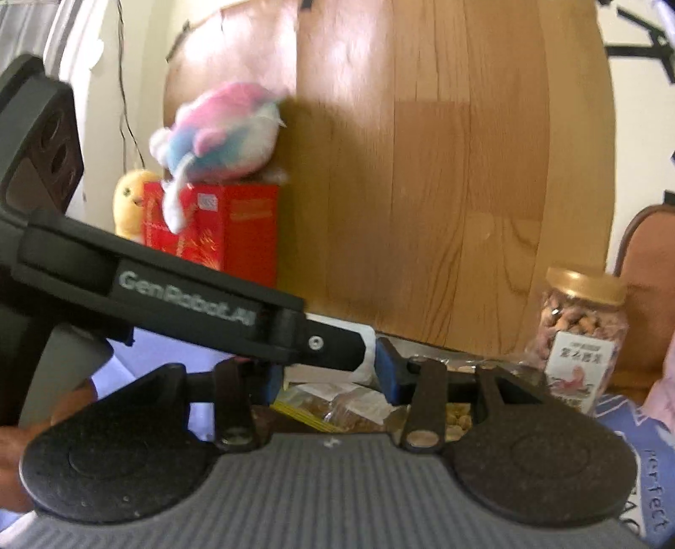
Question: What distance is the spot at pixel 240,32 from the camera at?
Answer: The camera is 40.5 centimeters from the spot at pixel 240,32.

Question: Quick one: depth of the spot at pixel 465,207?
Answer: Close to 32.0 centimeters.

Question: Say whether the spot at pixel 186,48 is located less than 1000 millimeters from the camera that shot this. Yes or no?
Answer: yes

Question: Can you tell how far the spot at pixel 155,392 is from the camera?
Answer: About 6.9 centimeters.

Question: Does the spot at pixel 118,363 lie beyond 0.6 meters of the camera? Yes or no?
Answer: no

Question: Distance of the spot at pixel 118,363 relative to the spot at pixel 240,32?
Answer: About 53.0 centimeters, straight-line.

